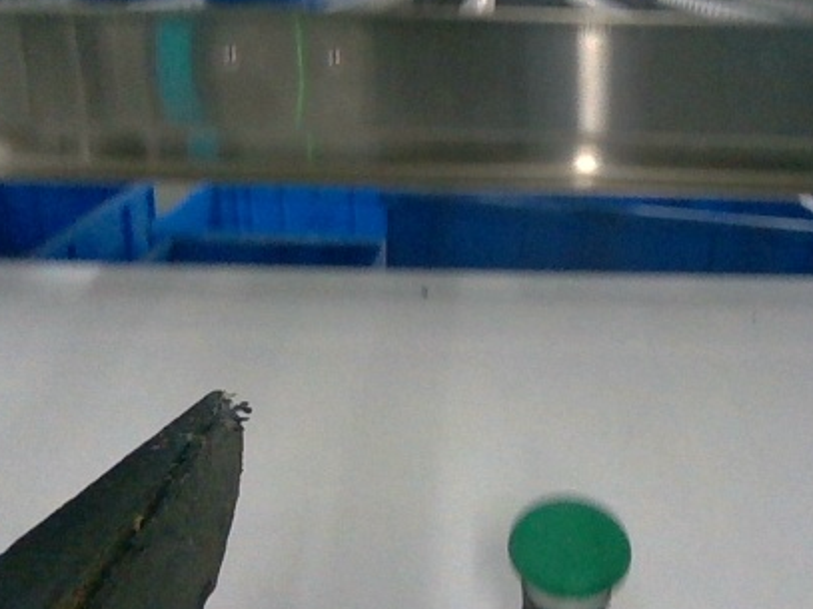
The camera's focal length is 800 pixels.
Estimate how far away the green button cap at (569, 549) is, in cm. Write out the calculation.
Physical size ≈ 3.6 cm
Edges: (510, 549), (630, 549)
Size in pixels = 630 - 510 = 120 px
Distance from the camera = focal length * physical size / size in pixels = 800 * 3.6 / 120 = 24.0 cm
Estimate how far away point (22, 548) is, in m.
0.072
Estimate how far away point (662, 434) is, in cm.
40.2
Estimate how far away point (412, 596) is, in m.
0.314
